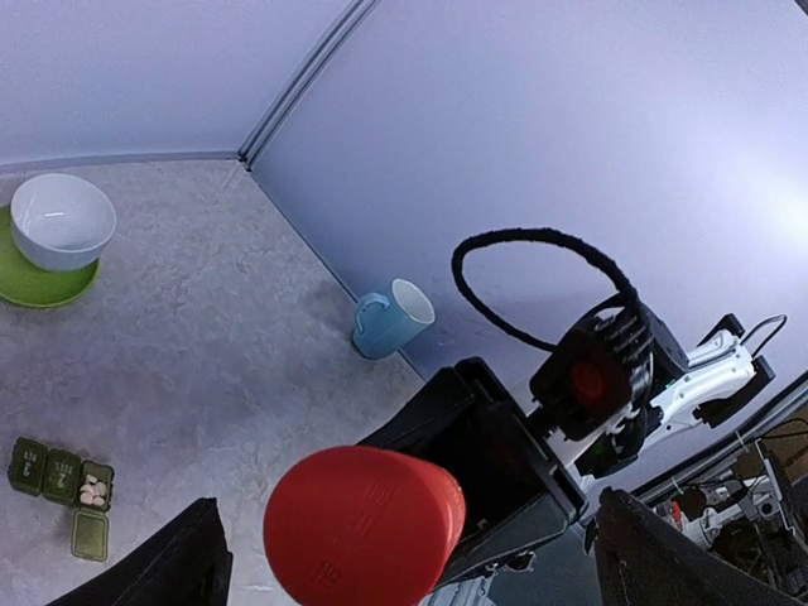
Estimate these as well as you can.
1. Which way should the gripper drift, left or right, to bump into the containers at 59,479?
Left
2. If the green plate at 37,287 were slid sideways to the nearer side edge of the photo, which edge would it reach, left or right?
Left
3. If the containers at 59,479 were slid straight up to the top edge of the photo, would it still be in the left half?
Yes
